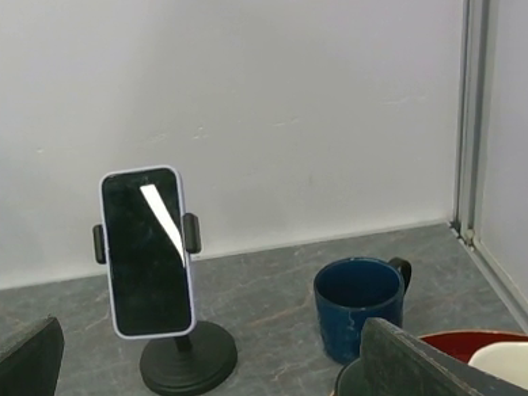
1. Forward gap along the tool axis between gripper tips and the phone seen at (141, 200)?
~25.7 cm
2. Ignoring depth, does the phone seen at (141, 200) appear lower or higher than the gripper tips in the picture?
Higher
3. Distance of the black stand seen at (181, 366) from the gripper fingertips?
~44.8 cm
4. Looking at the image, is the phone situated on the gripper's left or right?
Left
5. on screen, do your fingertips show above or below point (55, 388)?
Above
